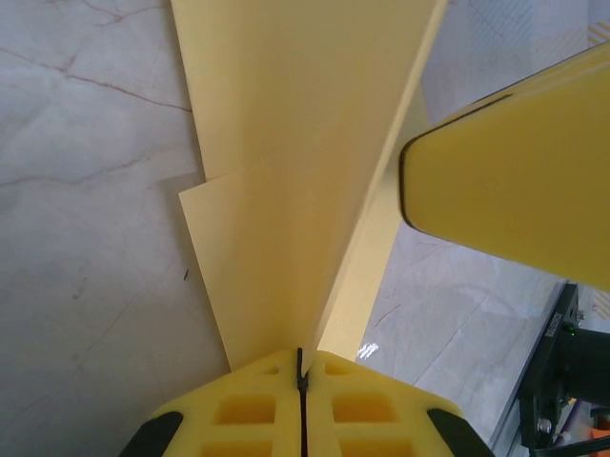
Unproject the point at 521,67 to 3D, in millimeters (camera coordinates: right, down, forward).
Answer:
(149, -109, 249)

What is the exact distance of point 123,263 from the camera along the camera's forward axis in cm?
6.7

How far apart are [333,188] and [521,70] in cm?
22.1

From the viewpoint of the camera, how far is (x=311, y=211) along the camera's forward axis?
10.0 centimetres

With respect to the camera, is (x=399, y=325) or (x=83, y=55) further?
(x=399, y=325)

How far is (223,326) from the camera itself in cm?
8.2

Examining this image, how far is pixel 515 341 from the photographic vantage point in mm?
263

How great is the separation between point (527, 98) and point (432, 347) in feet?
0.448

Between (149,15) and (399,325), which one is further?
(399,325)

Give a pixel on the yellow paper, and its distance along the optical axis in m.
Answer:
(286,143), 0.092 m

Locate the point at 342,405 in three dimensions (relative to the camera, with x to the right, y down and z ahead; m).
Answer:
(0.008, 0.032, 0.069)

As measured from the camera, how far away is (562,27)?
1.123ft

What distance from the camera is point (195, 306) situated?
7.8 cm

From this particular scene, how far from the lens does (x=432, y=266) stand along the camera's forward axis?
6.27 inches

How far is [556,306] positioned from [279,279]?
15.12 inches

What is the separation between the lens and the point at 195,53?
74 mm

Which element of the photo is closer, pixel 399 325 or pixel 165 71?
pixel 165 71

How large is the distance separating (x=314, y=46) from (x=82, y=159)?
0.066 meters
